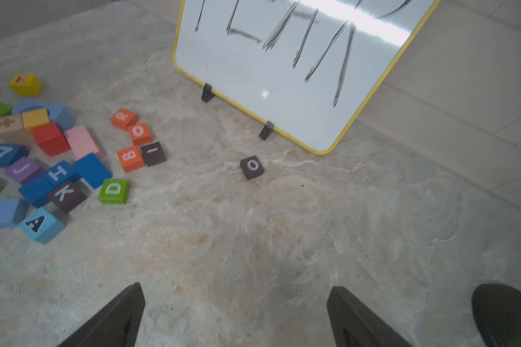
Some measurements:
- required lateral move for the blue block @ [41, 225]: Left.
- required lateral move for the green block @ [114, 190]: Left.
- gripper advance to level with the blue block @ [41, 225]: 121 millimetres.
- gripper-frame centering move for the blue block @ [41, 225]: 231 millimetres to the left; 56 millimetres down.
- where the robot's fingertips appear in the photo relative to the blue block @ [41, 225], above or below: Below.
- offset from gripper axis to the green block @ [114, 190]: 168 millimetres to the left; 40 millimetres down.
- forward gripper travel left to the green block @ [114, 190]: 173 millimetres.
